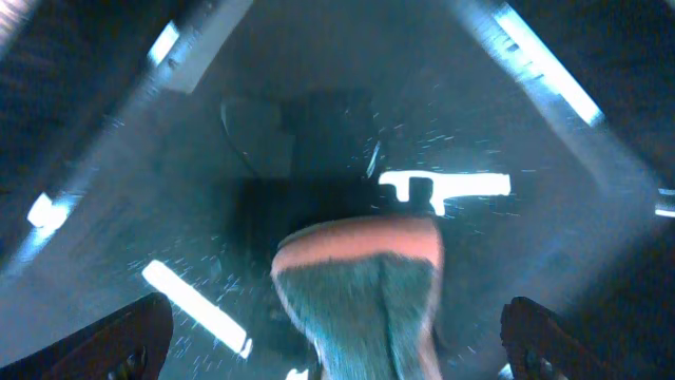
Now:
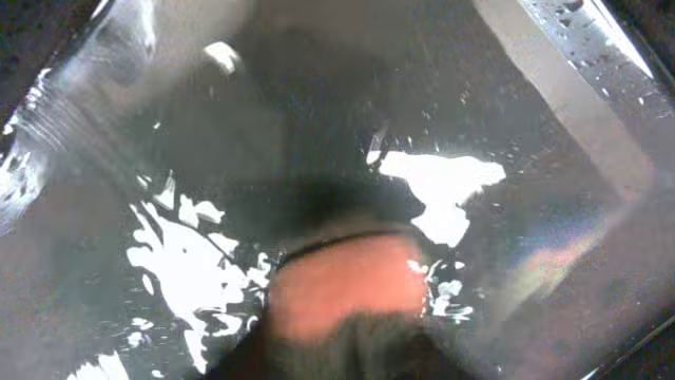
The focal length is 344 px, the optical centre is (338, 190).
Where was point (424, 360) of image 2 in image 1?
on the gripper
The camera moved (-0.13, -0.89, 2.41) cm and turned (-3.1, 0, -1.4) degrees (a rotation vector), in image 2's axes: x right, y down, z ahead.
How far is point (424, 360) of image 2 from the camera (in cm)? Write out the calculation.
Same point in image 1: it moves with the camera, so can't triangulate
Depth: about 6.0 cm
